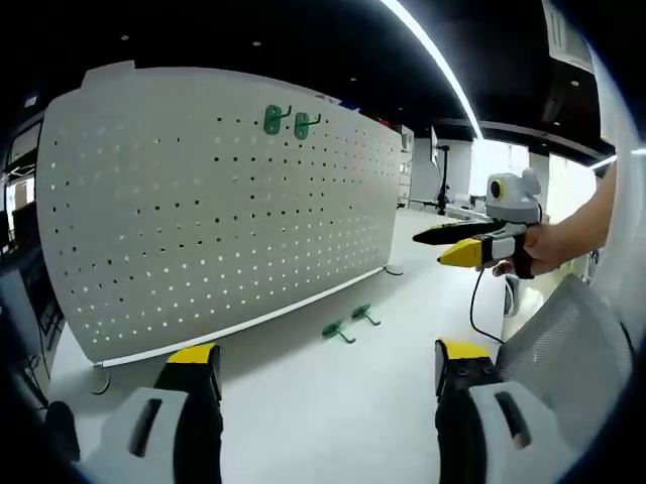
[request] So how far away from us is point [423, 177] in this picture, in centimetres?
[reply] 482.0 cm.
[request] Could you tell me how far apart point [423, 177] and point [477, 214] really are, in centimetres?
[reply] 239.6 cm.
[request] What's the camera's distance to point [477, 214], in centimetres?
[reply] 275.9 cm.
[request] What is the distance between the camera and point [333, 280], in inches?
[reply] 17.5 in.
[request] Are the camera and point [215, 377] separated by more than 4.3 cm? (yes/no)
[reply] Yes.
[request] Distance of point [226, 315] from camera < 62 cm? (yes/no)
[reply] Yes.
